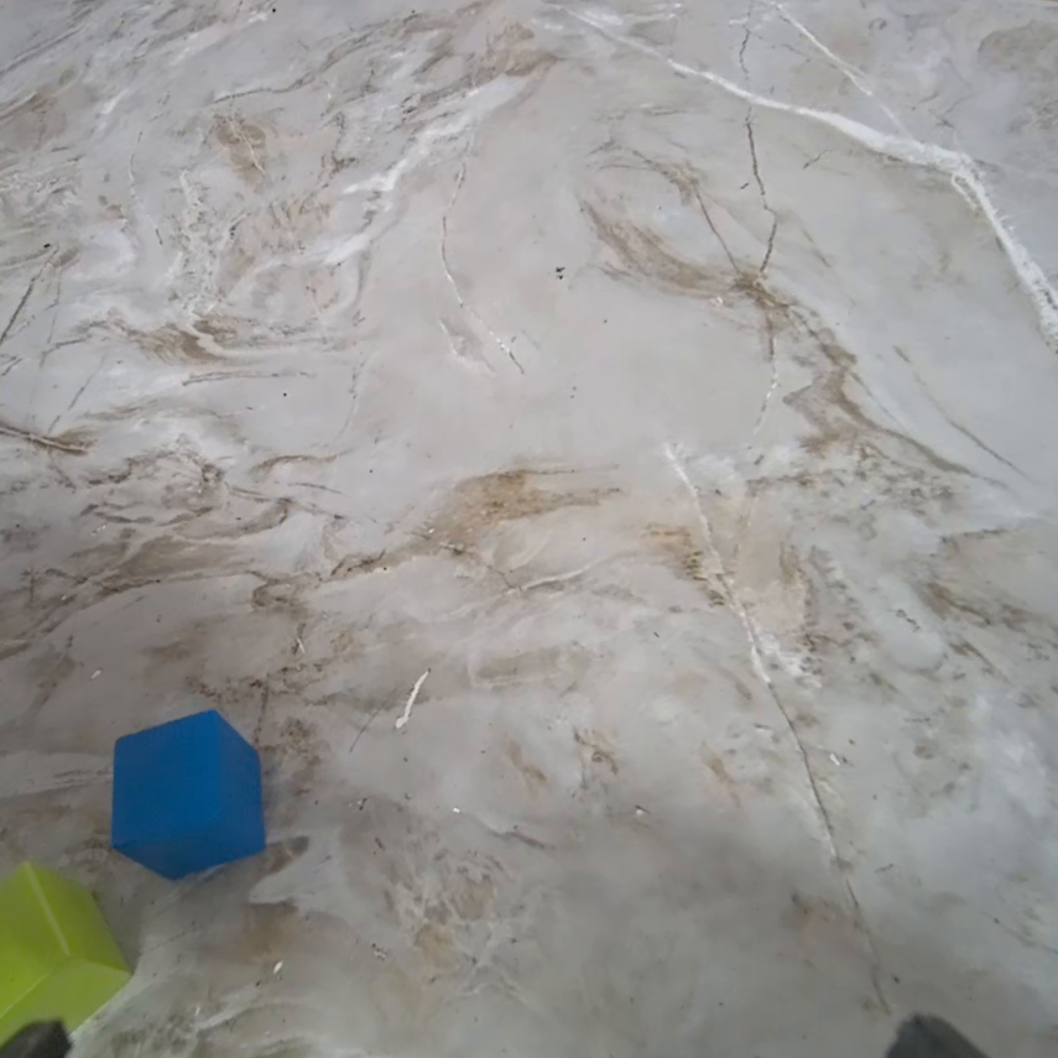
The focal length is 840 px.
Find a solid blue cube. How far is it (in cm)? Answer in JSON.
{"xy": [183, 769], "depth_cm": 22.1}
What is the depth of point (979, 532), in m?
0.248
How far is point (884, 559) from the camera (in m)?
0.249
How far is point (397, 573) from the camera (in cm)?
27.7
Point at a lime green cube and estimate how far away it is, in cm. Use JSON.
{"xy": [35, 964], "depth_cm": 20.2}
